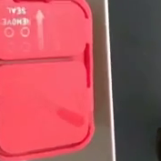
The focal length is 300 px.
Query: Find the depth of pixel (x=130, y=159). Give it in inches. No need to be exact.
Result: About 10 in
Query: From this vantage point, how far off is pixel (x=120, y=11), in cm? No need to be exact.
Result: About 23 cm
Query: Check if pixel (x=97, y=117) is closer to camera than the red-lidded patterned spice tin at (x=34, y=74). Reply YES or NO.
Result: NO
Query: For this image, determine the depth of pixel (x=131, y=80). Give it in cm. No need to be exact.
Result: About 24 cm
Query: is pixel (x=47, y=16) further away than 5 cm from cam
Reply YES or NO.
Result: YES
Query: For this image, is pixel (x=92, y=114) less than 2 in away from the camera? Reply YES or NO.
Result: NO
